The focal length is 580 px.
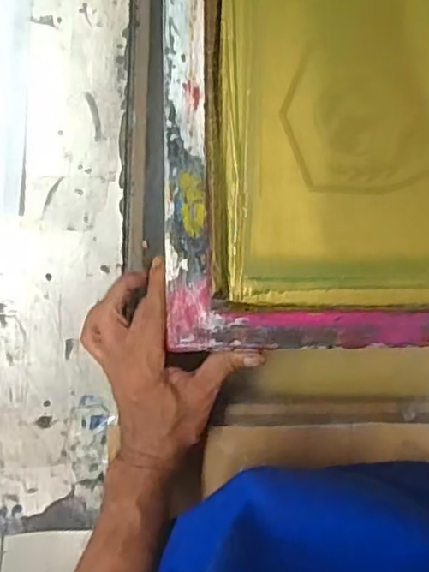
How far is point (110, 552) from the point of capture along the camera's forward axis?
1.433 ft

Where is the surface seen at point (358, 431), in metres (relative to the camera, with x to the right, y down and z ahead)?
(0.127, 0.124, 0.514)

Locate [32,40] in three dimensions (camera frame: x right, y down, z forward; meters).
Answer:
(-0.150, -0.205, 0.483)

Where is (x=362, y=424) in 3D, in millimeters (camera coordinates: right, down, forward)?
(131, 118, 514)

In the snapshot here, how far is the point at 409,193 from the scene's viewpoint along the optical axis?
1.530 ft

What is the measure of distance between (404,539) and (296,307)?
0.694 ft

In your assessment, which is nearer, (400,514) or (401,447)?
(400,514)

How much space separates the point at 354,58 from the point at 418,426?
0.325 m

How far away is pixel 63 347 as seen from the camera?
51.3cm

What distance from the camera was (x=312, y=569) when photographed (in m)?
0.297

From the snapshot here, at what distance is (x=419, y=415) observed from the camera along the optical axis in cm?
51.4

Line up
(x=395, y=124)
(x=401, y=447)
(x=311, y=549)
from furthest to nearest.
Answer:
(x=401, y=447) > (x=395, y=124) > (x=311, y=549)

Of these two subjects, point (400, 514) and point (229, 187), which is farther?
point (229, 187)

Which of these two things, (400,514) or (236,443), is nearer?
(400,514)

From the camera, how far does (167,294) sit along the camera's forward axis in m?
0.440

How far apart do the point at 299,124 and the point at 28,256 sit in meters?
0.247

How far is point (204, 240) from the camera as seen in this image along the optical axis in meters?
0.436

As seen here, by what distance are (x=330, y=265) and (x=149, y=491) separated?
0.697 ft

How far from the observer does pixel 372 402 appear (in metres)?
0.512

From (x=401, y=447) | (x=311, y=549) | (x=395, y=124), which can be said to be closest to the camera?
(x=311, y=549)

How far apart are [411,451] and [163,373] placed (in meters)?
0.231

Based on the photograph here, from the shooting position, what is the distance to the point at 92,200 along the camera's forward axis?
0.499 meters

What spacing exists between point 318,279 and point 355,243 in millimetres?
43
